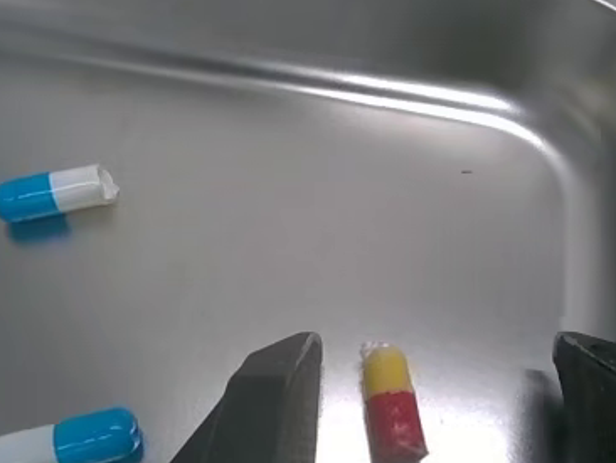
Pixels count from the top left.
<question>The surface at (477,307) is how far from the camera? Tell me briefly.</question>
<answer>That's 0.111 m.</answer>
<question>Locate a red-yellow capsule and estimate the distance from the camera (m).</question>
<answer>(392,411), 0.096 m</answer>
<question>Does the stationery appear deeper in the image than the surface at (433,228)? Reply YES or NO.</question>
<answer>No stationery in view, so I can't say.</answer>
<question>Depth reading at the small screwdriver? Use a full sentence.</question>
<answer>I don't see the small screwdriver anywhere in the frame.</answer>
